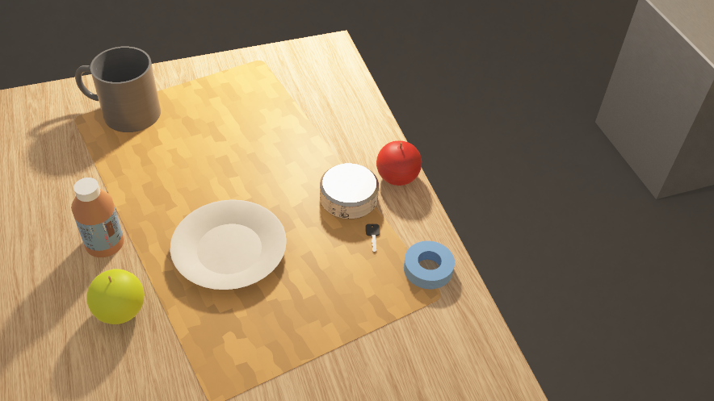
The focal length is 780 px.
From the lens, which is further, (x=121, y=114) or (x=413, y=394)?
(x=121, y=114)

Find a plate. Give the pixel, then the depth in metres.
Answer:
(228, 244), 1.066 metres

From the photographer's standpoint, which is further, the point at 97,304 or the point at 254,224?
the point at 254,224

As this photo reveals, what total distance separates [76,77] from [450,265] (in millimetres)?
643

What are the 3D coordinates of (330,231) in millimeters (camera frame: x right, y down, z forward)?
(-37, 44, 1093)

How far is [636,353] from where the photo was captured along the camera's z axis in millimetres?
1841

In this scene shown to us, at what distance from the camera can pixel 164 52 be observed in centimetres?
253.9

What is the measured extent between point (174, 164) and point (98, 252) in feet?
0.632

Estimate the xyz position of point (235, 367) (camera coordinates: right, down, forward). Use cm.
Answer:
(-14.8, 20.3, 94.5)

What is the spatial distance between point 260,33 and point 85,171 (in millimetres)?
1564

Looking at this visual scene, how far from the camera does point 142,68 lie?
4.006ft

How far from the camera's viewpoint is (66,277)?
102.6 cm

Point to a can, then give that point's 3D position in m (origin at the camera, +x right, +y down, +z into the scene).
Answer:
(349, 191), at (-0.011, -0.013, 1.098)

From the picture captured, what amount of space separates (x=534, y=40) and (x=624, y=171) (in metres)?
0.639

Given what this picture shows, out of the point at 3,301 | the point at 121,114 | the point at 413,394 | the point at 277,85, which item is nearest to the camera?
the point at 413,394

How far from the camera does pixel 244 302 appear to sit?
100.8 cm

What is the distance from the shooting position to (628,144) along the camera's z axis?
224.0cm

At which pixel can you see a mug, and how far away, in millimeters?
(123, 98), 1161 millimeters

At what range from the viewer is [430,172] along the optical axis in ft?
7.275

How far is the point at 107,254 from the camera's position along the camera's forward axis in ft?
3.440
